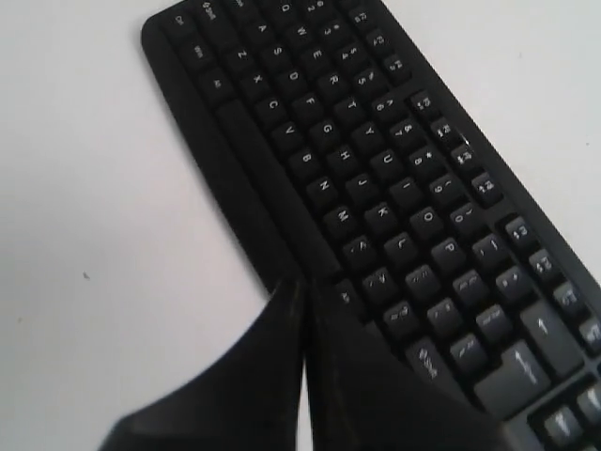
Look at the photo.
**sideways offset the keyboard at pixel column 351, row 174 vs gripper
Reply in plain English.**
1.1 in right, approximately.

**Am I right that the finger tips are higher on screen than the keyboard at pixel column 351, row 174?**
No.

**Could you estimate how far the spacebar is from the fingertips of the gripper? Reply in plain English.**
My estimate: 5.1 in.

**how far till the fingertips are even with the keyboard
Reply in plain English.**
5.5 in forward.

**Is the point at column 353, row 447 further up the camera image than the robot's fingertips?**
No.

